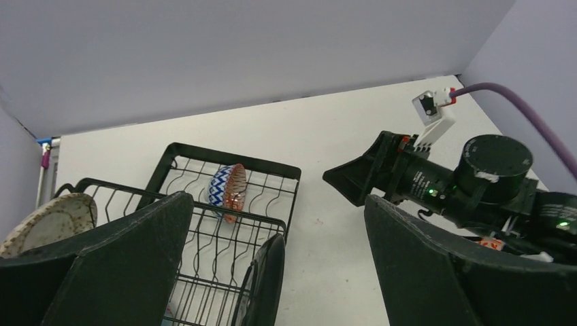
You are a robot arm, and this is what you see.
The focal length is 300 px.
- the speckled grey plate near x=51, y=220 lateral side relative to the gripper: left
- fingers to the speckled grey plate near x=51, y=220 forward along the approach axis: 67 millimetres
